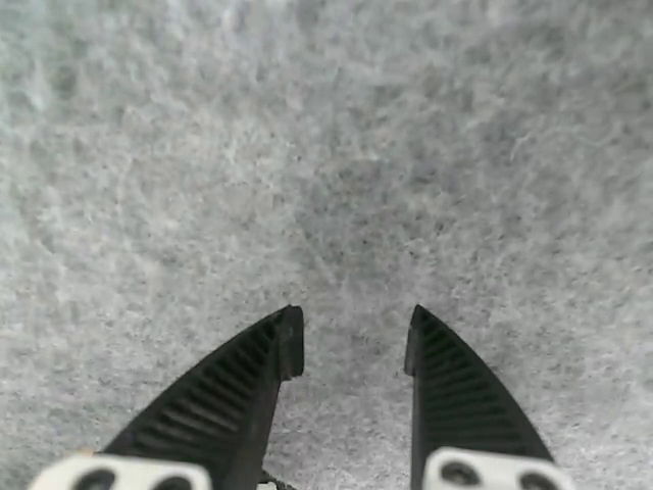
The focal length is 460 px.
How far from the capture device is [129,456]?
74mm

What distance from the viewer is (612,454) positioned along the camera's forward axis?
149 mm

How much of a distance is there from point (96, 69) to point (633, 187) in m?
0.125

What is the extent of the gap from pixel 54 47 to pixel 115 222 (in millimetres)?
42

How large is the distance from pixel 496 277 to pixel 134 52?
10.2cm

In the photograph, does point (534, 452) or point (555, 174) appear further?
point (555, 174)

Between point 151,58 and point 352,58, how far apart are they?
4.3 centimetres

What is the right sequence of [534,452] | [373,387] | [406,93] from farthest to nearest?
[373,387]
[406,93]
[534,452]

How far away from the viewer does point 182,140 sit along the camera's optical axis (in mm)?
108

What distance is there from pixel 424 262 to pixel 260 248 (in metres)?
0.043

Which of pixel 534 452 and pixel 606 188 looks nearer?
pixel 534 452

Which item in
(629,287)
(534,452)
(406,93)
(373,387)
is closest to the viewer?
(534,452)

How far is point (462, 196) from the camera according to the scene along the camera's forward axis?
11.1 cm

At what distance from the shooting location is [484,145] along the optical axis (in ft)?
0.345

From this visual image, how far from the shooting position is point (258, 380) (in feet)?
0.319

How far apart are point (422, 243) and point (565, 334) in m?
0.050

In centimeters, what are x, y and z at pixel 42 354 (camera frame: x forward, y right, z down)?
(14.2, -9.1, 3.4)

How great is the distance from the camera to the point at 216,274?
4.92 inches

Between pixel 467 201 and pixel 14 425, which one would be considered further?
pixel 14 425

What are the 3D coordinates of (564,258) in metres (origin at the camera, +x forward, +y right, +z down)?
(0.118, 0.058, 0.003)

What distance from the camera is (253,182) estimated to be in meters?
0.112

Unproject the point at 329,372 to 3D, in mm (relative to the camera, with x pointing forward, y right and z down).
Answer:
(139, -2, 38)

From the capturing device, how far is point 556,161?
0.106m
